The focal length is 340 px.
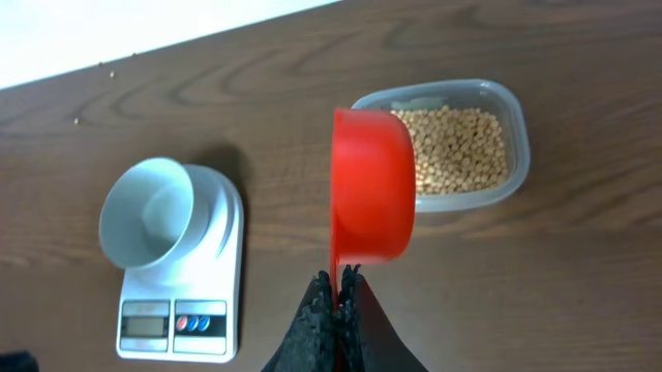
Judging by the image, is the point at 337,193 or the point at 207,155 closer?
the point at 337,193

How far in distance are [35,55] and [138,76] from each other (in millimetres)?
195

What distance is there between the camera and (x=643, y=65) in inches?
13.30

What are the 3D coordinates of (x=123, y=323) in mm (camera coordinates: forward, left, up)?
(389, 239, -164)

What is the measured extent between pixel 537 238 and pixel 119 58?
2.235ft

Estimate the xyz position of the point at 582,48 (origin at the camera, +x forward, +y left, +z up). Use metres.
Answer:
(0.361, -0.277, 0.148)

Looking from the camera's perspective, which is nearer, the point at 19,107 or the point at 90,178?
the point at 90,178

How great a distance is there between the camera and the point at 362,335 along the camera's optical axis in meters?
0.064

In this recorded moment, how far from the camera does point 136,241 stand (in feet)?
1.256

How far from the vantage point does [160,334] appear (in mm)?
374

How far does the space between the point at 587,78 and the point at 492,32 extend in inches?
4.46

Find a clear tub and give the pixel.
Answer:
[439,145]

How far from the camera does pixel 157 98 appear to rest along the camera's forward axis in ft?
1.718

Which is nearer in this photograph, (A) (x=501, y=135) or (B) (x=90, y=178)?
(A) (x=501, y=135)

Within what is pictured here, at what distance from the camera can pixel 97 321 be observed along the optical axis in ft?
1.387

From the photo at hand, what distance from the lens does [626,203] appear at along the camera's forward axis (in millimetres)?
304

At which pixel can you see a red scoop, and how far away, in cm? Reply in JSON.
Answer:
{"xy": [372, 186], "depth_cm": 9.2}

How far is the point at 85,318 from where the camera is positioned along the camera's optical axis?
16.89 inches

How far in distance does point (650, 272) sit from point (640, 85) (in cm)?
18.5
